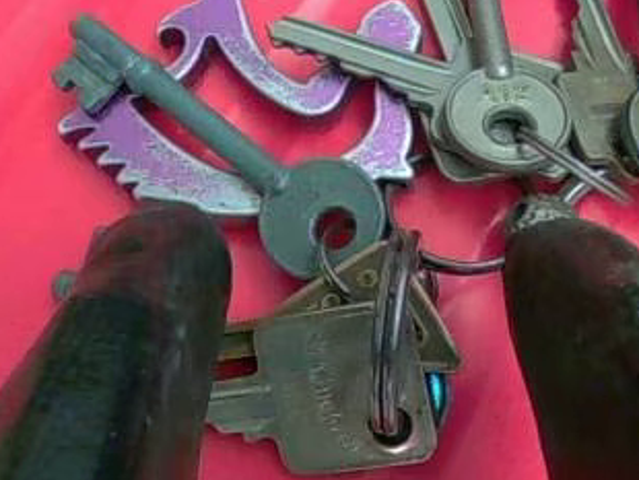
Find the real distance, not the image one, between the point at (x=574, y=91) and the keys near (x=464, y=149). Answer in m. 0.021
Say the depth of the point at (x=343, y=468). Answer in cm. 11.3
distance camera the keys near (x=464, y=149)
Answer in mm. 122
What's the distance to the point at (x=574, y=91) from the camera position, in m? 0.126
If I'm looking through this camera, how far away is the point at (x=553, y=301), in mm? 93
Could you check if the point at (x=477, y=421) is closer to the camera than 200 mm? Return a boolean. True
